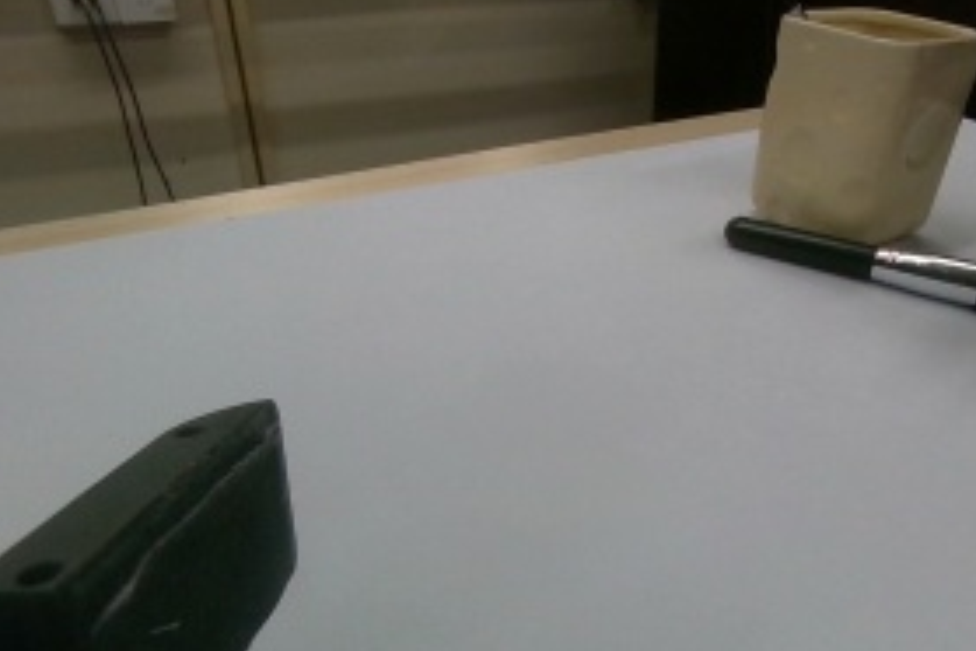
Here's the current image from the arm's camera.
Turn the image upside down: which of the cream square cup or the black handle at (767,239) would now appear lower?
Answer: The cream square cup.
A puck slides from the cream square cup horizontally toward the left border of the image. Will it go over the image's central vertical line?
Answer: Yes.
